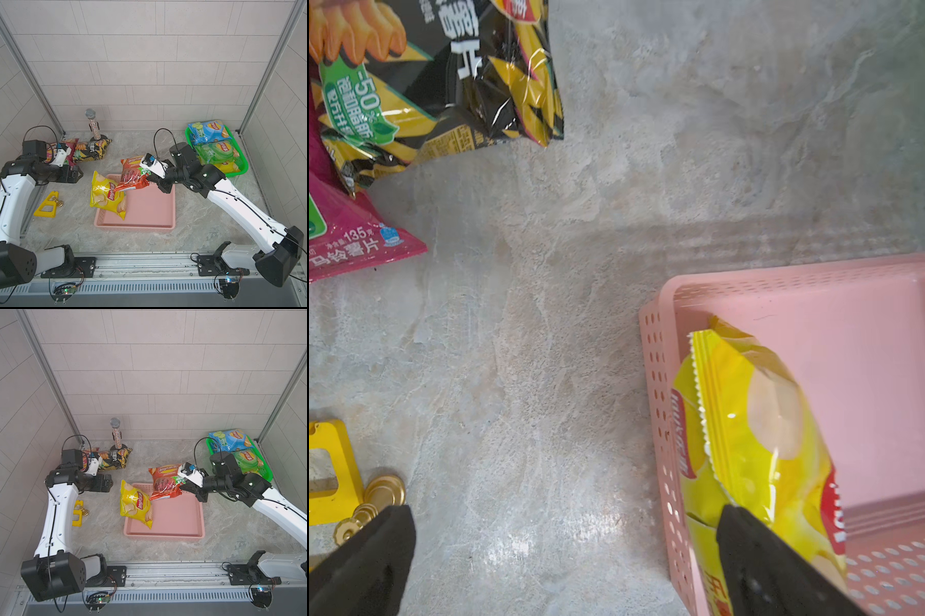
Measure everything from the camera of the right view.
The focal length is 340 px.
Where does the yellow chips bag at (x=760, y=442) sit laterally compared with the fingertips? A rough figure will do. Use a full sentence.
Seen from the wrist camera, the yellow chips bag at (x=760, y=442) is offset from the fingertips by 8 cm to the right.
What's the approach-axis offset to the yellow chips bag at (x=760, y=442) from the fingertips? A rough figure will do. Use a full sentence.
Moving straight along its axis, the tool tip reaches the level of the yellow chips bag at (x=760, y=442) after 5 cm.
